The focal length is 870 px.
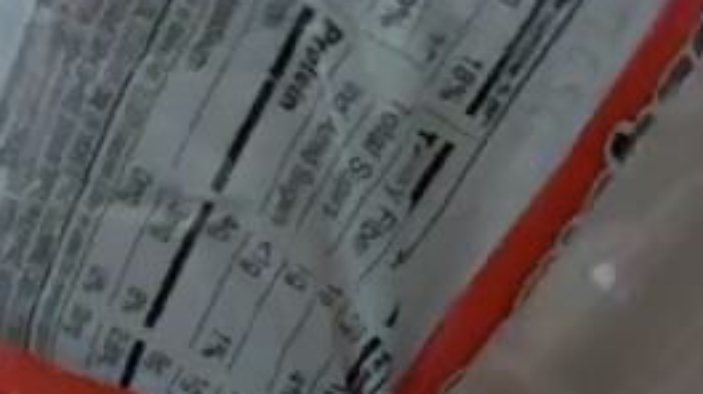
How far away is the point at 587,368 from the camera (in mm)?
239

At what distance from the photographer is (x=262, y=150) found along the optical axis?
0.298ft

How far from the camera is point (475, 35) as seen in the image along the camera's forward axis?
0.295ft

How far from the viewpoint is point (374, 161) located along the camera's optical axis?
3.52 inches

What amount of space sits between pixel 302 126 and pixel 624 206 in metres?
0.16

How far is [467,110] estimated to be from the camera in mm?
90

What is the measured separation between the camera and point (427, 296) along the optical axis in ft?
0.29

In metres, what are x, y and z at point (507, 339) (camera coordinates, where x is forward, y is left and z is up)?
(0.236, -0.042, -0.039)

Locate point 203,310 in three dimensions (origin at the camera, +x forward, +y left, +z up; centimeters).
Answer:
(9.3, 1.6, -1.2)

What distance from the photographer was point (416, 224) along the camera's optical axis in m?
0.09

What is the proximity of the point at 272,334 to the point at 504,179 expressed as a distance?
1.14 inches

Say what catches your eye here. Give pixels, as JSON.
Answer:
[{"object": "red-and-white noodle packet", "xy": [219, 110]}]

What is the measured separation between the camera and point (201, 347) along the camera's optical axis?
9.3 centimetres
